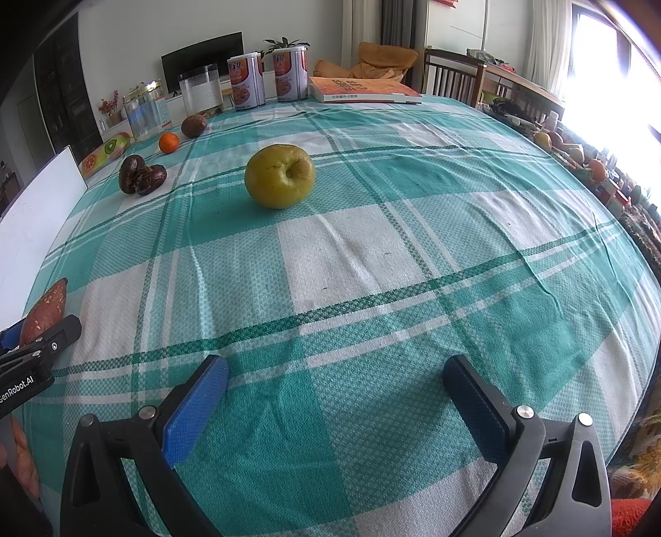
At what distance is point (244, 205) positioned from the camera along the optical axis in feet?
0.61

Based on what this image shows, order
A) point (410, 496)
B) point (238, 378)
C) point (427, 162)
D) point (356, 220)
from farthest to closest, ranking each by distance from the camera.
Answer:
point (427, 162), point (356, 220), point (238, 378), point (410, 496)

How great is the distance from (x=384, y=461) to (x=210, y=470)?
0.243ft

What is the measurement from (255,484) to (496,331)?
0.456 feet

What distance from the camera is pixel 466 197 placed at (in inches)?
7.58

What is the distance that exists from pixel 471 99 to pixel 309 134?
6.206 feet

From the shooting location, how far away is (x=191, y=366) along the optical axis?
10.7 centimetres

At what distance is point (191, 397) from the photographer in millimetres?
73

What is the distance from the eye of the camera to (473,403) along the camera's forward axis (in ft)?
0.25

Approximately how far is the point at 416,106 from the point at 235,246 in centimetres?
45.1

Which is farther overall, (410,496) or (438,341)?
(438,341)

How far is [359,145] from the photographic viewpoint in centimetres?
24.8

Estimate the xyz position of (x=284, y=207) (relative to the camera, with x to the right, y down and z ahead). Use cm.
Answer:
(-3.5, -5.3, 16.9)

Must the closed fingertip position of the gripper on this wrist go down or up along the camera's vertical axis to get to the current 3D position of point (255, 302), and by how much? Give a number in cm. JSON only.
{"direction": "up", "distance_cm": 2.7}

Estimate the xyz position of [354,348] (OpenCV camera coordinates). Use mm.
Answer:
(9, 30, 116)

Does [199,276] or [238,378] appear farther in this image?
[199,276]

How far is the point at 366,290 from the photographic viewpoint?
0.14 m

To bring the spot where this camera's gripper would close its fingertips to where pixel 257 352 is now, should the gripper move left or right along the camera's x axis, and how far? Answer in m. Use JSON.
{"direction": "left", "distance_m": 0.037}

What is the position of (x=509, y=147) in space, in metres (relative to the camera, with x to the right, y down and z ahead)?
(0.281, -0.220, 0.294)

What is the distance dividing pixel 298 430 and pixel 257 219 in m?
0.14

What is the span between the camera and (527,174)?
9.41 inches

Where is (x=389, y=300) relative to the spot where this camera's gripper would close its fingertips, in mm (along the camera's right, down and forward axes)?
(28, -28, 2)

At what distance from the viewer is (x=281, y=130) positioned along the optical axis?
0.943ft

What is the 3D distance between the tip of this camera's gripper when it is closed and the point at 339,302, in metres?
0.03

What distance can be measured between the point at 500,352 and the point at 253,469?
0.427 feet

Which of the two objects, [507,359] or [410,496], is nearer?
[410,496]

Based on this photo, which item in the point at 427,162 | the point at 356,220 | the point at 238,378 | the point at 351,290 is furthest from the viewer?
the point at 427,162
